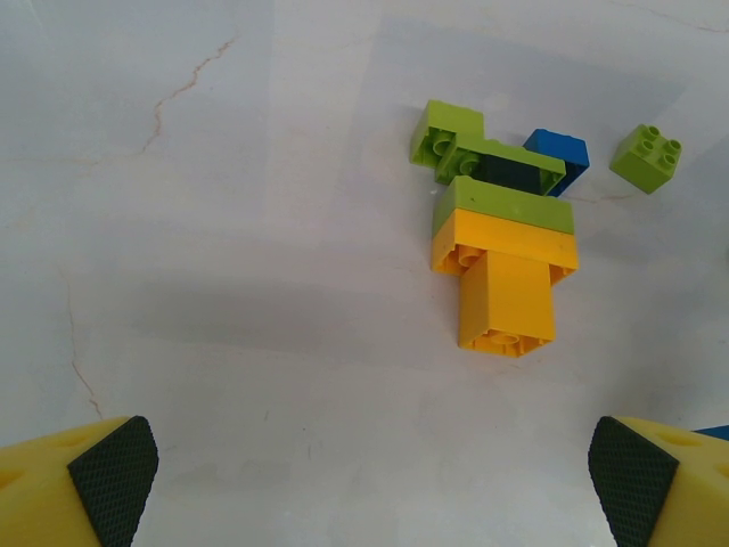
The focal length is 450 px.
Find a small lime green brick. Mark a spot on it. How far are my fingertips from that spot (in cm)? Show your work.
Where the fingertips would meet: pixel (372, 439), depth ≈ 9.4 cm
Small lime green brick: pixel (646, 156), depth ≈ 27.8 cm
Ahead = object depth − fingertip depth = 27.8 − 9.4 = 18.4 cm
Right of the fingertips ≈ 17.5 cm
Down from the fingertips ≈ -10.8 cm
Distance = √(ahead² + right² + down²) = √(18.4² + 17.5² + (-10.8)²) = 27.6 cm
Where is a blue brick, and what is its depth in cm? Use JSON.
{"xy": [567, 148], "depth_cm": 24.5}
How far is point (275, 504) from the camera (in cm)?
16.9
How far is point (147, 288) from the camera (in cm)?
19.3
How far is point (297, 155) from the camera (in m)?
0.241
